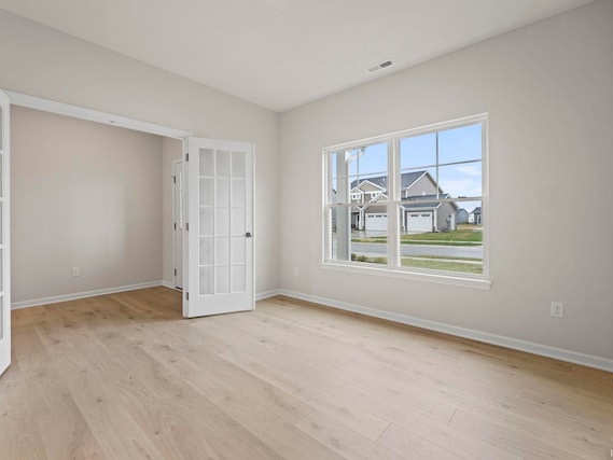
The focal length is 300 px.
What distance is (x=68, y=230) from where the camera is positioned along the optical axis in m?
4.21

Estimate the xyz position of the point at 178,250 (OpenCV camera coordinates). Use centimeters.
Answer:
(-221, 35, 496)

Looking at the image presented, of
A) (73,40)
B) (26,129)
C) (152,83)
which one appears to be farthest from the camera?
(26,129)

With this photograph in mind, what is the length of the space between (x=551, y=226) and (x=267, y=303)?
3.23 m

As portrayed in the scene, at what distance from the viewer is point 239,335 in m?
2.96

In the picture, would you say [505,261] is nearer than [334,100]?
Yes

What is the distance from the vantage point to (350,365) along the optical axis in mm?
2382

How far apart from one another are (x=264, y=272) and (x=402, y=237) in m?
2.09

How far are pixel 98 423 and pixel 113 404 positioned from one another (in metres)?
0.18

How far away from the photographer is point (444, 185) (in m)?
3.22

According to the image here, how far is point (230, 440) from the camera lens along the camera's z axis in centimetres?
153

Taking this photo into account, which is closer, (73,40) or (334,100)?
(73,40)

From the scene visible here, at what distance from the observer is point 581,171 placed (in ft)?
8.15

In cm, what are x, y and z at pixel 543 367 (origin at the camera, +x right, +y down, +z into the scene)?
(184, 108, 241)

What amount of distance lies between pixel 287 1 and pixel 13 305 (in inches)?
188

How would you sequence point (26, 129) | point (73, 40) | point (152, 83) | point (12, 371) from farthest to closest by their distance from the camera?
1. point (26, 129)
2. point (152, 83)
3. point (73, 40)
4. point (12, 371)

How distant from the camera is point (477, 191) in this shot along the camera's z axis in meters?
3.02

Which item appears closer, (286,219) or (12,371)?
(12,371)

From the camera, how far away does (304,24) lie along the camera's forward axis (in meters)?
2.60

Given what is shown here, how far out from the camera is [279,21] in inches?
101

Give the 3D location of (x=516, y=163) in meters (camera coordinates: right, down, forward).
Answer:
(1.86, -0.60, 2.74)

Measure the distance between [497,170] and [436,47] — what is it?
1336 millimetres

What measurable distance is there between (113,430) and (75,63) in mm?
3119
